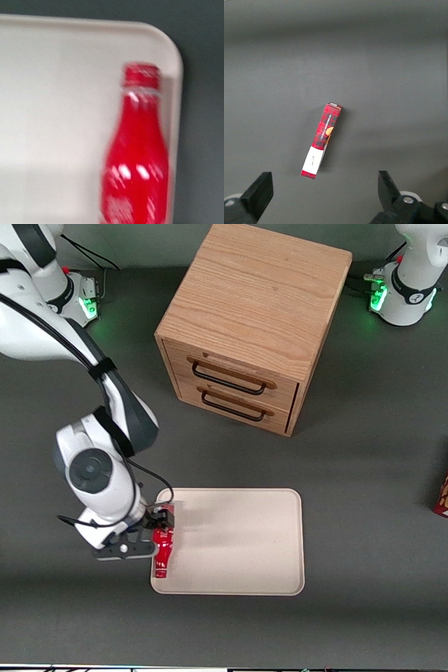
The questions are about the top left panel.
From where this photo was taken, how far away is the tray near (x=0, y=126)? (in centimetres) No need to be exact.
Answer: 30cm.
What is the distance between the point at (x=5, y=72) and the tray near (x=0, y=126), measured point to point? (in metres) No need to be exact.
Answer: 0.04m.
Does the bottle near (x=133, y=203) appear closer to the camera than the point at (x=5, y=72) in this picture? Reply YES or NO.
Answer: YES.
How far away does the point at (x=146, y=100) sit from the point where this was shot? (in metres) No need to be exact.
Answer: 0.24m.
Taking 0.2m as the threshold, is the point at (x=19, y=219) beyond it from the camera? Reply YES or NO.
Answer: YES.
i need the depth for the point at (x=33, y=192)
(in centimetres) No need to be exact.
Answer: 29cm.
